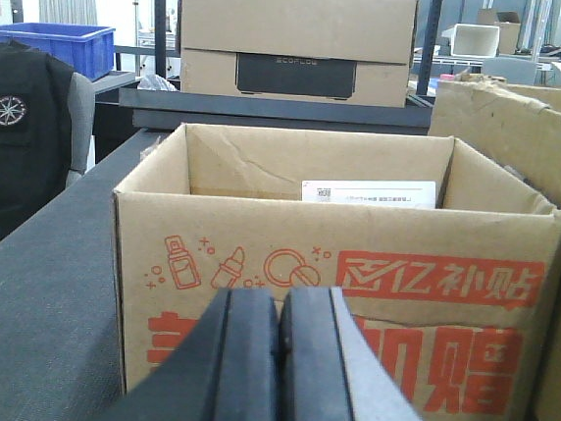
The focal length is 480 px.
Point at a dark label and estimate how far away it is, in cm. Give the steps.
Position in the image: (296, 77)
Opposite edges: (236, 72), (355, 80)
Size in the image = sqrt((355 - 236)^2 + (80 - 72)^2) = 119 px
Real size: about 24.5 cm
Distance from the camera = focal length * real size / size in the image = 480 * 24.5 / 119 = 98.8 cm
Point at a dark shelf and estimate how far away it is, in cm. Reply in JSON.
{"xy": [272, 111], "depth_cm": 95.5}
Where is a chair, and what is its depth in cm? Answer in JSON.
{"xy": [17, 133], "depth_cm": 109.9}
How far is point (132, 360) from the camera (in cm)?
25.2
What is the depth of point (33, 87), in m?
1.10
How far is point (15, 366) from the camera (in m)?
0.33
